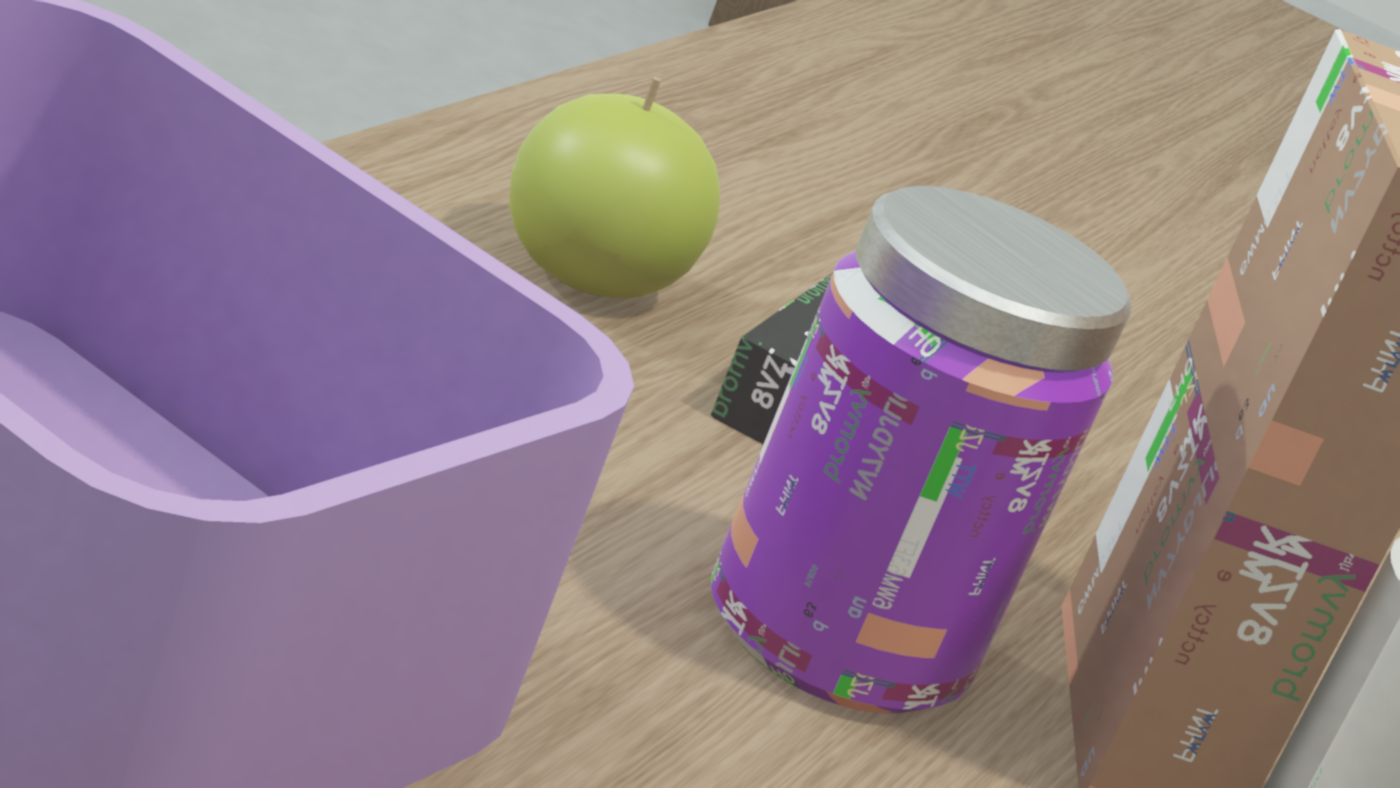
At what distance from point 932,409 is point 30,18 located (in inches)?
9.15

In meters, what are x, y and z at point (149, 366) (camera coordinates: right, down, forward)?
(-0.134, -0.007, 0.656)

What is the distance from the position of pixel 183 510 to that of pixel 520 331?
0.139m

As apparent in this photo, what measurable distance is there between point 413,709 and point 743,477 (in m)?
0.209

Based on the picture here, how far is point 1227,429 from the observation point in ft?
2.084

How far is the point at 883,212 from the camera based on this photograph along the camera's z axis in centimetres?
62.5

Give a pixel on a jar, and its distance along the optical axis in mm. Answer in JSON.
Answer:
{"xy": [919, 450], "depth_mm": 616}

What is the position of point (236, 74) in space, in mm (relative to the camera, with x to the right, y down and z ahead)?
(-508, -350, 2952)

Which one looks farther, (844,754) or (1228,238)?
(1228,238)

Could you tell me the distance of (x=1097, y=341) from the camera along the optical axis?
615 mm

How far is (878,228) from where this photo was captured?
62.0 cm

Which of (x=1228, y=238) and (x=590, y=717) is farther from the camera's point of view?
(x=1228, y=238)

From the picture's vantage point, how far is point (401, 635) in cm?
52.8

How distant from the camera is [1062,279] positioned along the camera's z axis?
2.055ft

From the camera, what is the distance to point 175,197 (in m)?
0.640

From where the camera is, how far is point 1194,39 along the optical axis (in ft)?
4.296

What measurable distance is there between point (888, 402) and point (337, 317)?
0.128 metres
